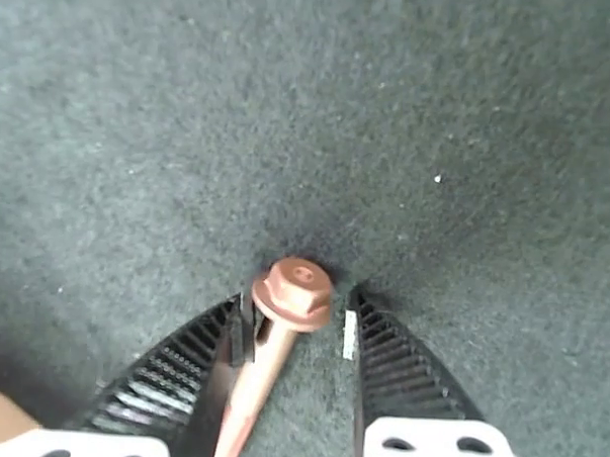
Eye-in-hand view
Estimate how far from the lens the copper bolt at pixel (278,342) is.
12.6 cm

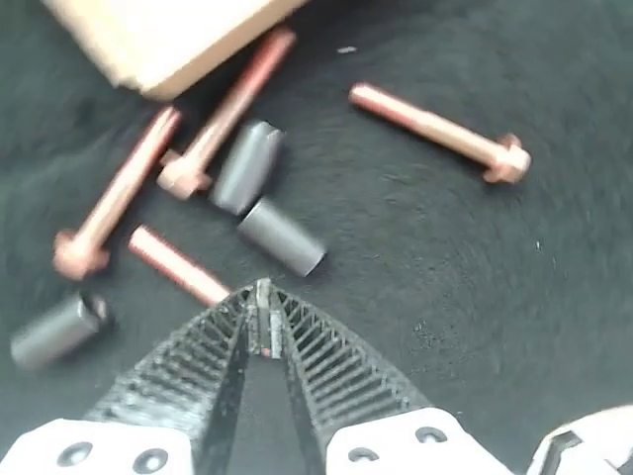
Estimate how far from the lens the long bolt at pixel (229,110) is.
16.3 cm

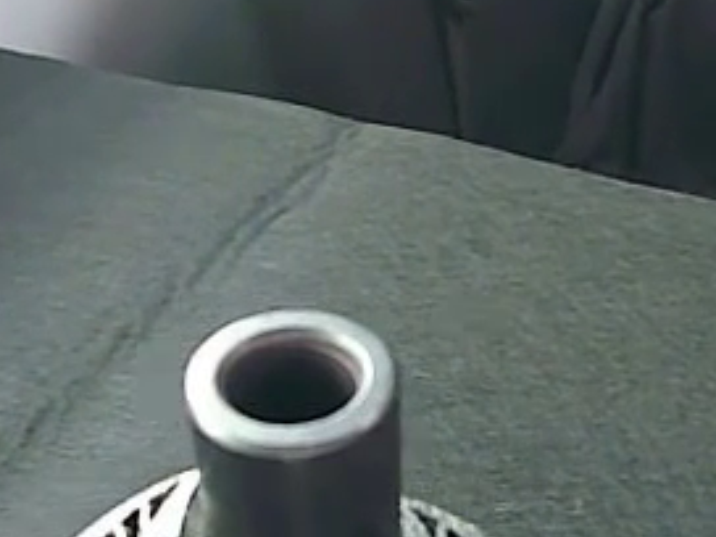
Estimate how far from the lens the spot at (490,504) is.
30.3 cm

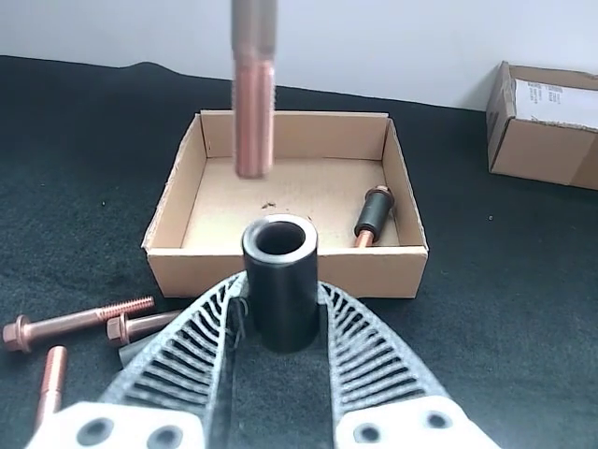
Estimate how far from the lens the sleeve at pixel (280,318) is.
11.5 cm

